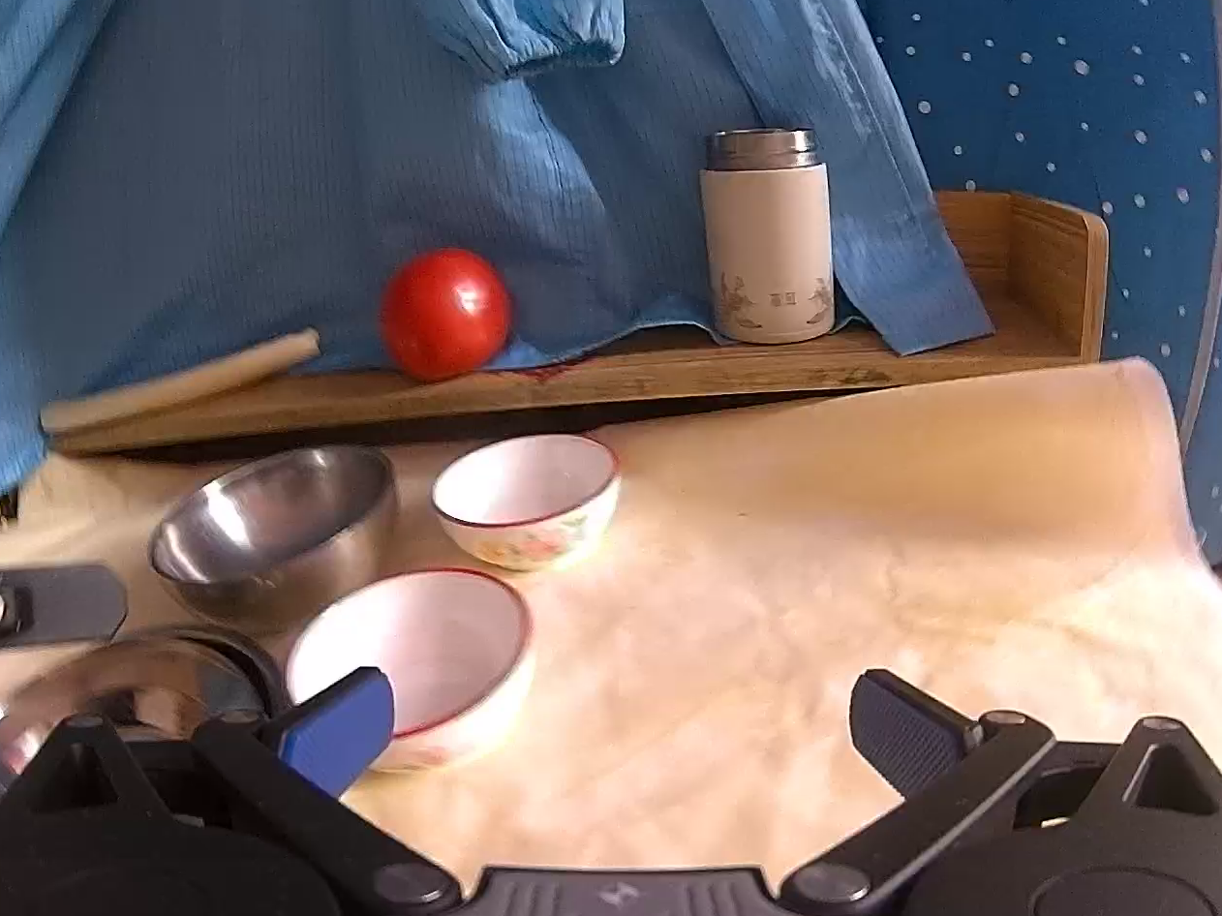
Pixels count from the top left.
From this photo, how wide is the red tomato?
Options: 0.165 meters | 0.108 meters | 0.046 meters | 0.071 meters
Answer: 0.071 meters
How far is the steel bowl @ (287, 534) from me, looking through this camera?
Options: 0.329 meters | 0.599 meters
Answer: 0.329 meters
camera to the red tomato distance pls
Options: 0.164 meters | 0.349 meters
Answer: 0.349 meters
